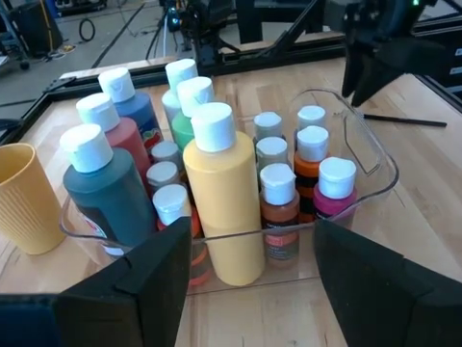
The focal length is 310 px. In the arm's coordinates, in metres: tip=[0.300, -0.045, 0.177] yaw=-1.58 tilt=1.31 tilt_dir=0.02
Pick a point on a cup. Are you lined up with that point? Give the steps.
Cup: pixel (17, 205)
Going straight down, the gripper lands: below the image
Offset right in the image ≈ -0.227 m
Offset up in the image ≈ 0.151 m
Image right, in the arm's axes = (cos(yaw), sin(yaw)) = (cos(-1.58), sin(-1.58)) = (-0.009, -1.000)
Image up, in the arm's axes = (-sin(yaw), cos(yaw)) = (1.000, -0.009)
Move = offset right × image right + offset up × image up = -0.227 × (-0.009, -1.000) + 0.151 × (1.000, -0.009) = (0.153, 0.226) m
Goal = tip + move = (0.300, -0.045) + (0.153, 0.226) = (0.453, 0.181) m
Distance to move = √(0.153² + 0.226²) = 0.273 m
Lined up (within 0.02 m)? 0.273 ≥ 0.02, so no
